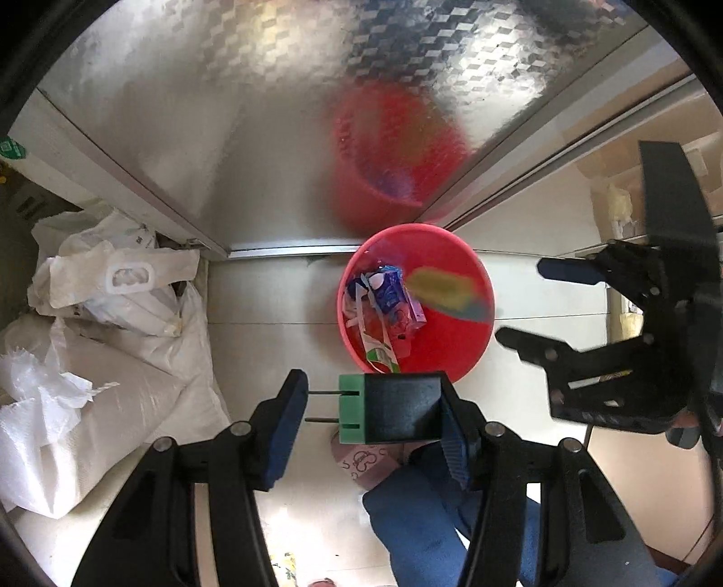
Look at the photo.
What depth would a depth sensor at the camera report for pixel [239, 197] (millimetres)? Leave out the unit. 255
What depth would a depth sensor at the camera report for pixel [351, 133] (millimetres)? Leave out the unit. 173
What depth would a depth sensor at the camera report for pixel [208, 285] (millimetres)? Leave out the unit. 467
What depth would a depth sensor at the camera report for pixel [311, 524] (millimetres)? Leave out the unit. 475
